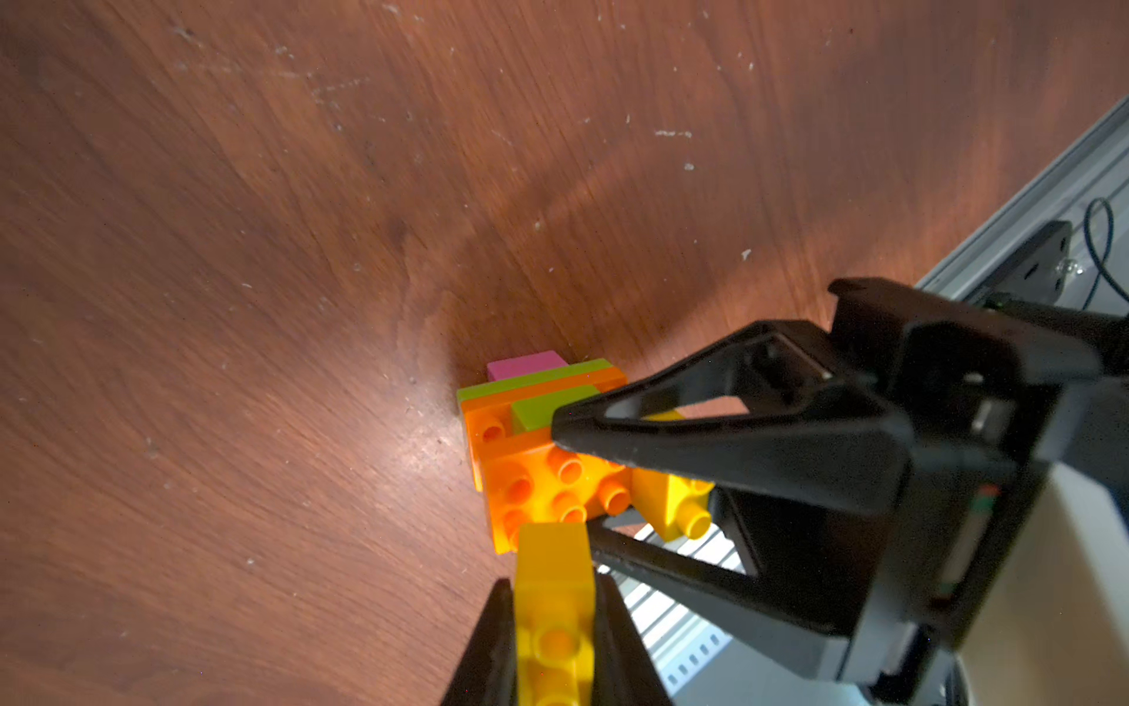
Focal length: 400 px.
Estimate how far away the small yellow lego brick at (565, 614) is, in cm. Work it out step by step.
Physical size ≈ 1.4 cm
Endpoints: (514, 614), (594, 614)
Size in pixels = 594 − 514 = 80 px
Depth = focal length × physical size / size in pixels = 400 × 1.4 / 80 = 7.0 cm
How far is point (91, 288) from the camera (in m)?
0.12
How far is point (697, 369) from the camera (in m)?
0.13
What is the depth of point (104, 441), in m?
0.13
